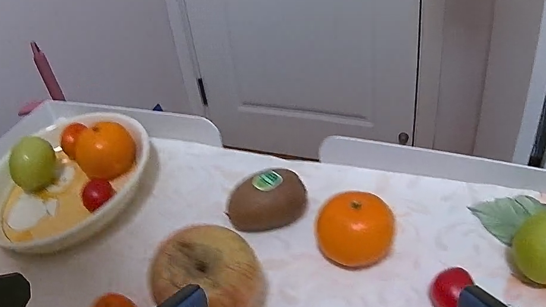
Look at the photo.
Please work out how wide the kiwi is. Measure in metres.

I'd put it at 0.064 m.

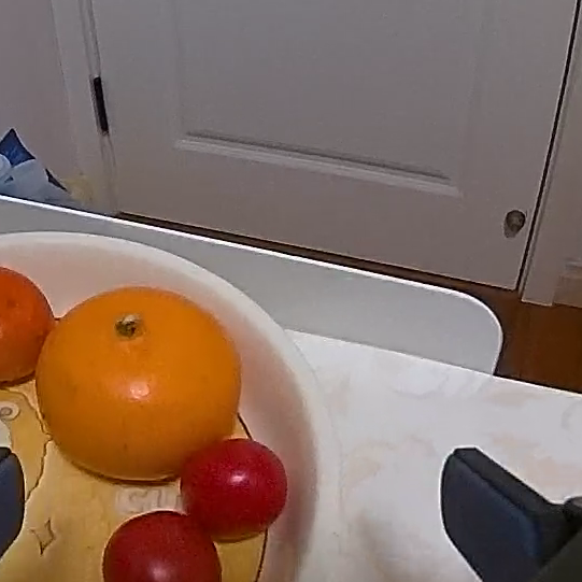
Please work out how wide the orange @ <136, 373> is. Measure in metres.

I'd put it at 0.058 m.

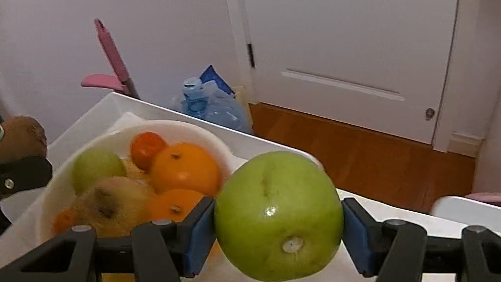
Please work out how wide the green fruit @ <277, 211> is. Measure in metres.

I'd put it at 0.044 m.

